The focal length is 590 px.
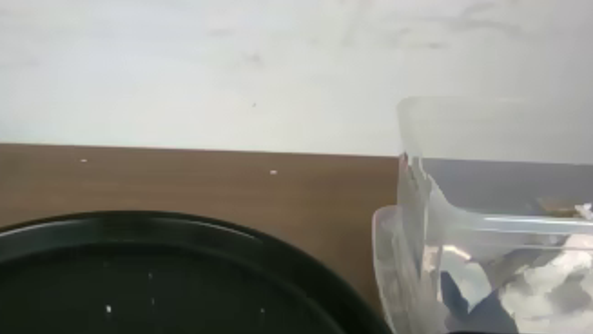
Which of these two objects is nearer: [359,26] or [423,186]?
[423,186]

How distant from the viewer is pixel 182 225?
450mm

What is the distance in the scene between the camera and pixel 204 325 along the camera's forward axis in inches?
14.29

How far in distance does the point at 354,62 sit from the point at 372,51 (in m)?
0.019

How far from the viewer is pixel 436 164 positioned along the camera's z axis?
47.8 centimetres

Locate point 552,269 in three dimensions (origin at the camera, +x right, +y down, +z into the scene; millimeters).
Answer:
(121, 50, 302)

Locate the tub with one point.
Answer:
(584, 209)

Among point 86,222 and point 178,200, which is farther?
point 178,200

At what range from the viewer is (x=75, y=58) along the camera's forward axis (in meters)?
0.599

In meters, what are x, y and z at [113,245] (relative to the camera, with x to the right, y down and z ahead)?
(-0.144, 0.062, 0.444)

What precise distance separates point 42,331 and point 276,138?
34.0 cm

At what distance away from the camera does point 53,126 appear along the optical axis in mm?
630

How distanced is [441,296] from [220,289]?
0.152 metres

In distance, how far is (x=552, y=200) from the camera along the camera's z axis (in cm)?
49.8

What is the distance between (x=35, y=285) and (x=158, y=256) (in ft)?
0.304

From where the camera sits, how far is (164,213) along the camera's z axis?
1.507 feet

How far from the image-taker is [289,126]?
0.623m
